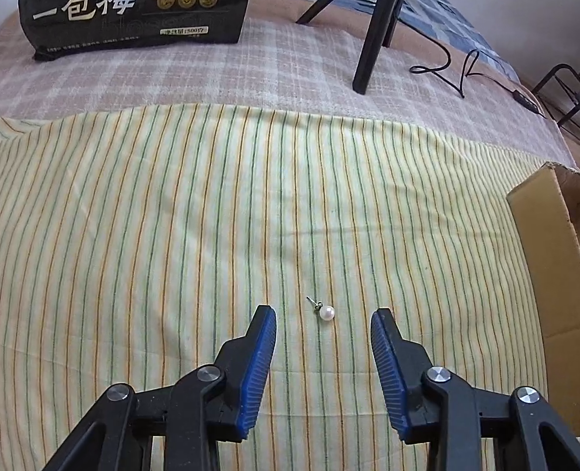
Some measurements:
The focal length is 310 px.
the spot at pixel (155, 133) depth from viewpoint (cm) = 19.1
spatial distance the spot at pixel (561, 401) to the spot at pixel (291, 334) (cm) = 24.3
the spot at pixel (291, 334) depth (from camera) (cm) = 15.8
the spot at pixel (155, 133)–the spot at pixel (75, 381) distance (cm) = 16.2
lens-to-spot at pixel (524, 314) distance (cm) = 19.8
the spot at pixel (125, 181) distance to camera (cm) = 16.9
depth of the spot at pixel (75, 381) (cm) = 11.7
the spot at pixel (563, 387) depth from viewpoint (cm) = 15.7
